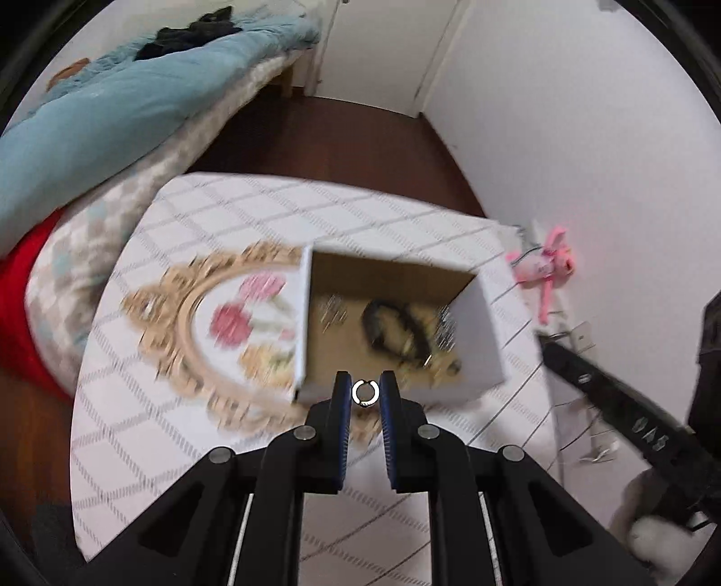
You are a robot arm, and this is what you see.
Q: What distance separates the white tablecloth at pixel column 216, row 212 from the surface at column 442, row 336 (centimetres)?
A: 31.8 cm.
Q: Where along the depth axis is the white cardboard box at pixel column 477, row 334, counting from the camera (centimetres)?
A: 26.3 cm.
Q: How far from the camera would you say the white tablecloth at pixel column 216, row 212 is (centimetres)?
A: 30.7 cm.
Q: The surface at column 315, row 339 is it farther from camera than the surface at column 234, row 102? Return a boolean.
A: False
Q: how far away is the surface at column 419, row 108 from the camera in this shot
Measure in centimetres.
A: 180.7 cm.
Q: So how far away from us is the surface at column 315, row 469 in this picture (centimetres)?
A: 6.5 cm.
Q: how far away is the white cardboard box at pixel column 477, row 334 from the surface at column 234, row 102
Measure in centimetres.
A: 81.6 cm.
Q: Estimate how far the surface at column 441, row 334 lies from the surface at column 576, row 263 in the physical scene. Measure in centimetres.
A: 73.2 cm.
